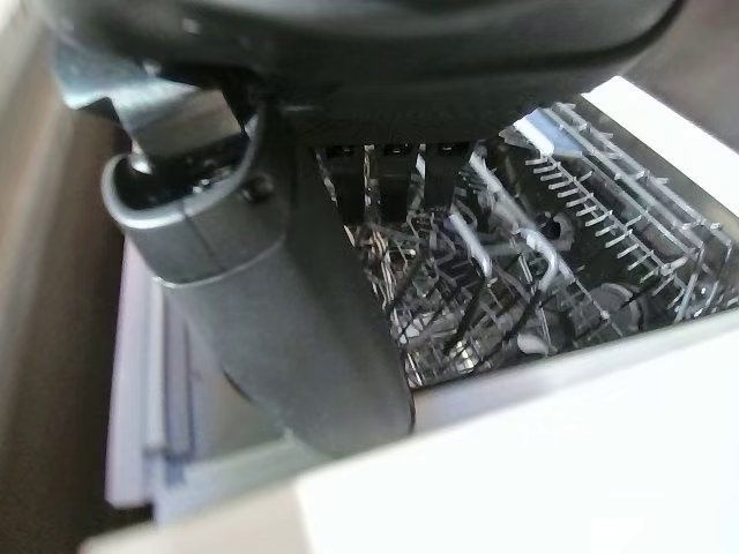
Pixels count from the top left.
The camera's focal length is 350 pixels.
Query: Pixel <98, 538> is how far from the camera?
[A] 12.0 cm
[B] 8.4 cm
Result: A
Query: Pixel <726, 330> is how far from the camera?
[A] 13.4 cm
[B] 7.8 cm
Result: A
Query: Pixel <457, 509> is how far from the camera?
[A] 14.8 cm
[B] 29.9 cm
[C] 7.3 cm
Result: C
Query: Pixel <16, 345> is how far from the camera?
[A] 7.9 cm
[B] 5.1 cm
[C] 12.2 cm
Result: C
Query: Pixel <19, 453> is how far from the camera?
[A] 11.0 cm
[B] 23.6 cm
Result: A
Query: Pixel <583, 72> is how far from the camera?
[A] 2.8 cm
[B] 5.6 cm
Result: B
